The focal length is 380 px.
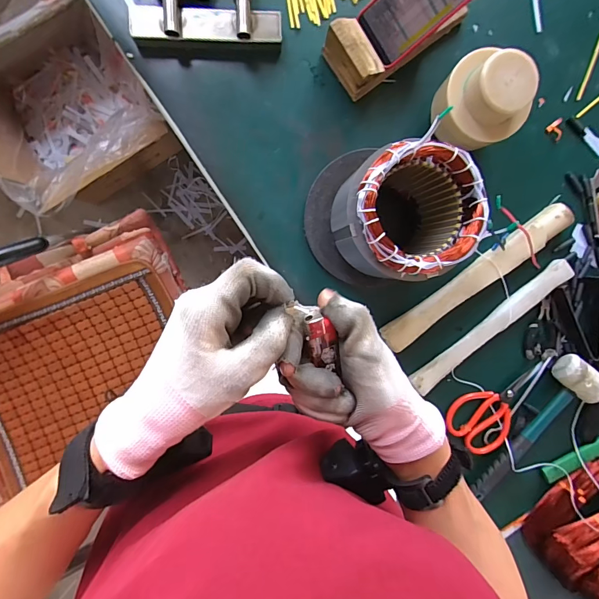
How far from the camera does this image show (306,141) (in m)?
0.547

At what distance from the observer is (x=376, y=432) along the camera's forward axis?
0.891 ft

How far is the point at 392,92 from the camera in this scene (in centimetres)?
54.5

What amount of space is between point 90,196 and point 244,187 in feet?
2.623

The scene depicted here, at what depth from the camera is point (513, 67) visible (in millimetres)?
429

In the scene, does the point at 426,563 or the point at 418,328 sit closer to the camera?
the point at 426,563

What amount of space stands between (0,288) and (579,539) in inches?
43.65

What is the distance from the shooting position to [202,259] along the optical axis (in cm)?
123.8

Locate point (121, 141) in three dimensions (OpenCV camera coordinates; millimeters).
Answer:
(-372, -331, 792)

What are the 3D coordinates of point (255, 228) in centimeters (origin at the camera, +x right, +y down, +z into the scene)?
(-6.4, -10.4, 55.6)

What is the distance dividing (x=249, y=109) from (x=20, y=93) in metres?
0.891

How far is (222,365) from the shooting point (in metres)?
0.220

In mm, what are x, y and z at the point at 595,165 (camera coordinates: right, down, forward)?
(445, -202, 569)

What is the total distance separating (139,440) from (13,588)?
125 millimetres

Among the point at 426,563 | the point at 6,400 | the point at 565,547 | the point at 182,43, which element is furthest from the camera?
the point at 6,400

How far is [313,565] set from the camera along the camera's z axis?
0.170 m

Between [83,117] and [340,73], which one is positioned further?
[83,117]

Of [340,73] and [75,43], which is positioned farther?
[75,43]

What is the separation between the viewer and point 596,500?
583 mm

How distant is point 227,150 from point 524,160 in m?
0.443

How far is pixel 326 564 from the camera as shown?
174 mm

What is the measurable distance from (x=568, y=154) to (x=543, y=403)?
0.383 metres

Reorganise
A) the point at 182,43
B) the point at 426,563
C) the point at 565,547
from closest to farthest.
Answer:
the point at 426,563 < the point at 182,43 < the point at 565,547
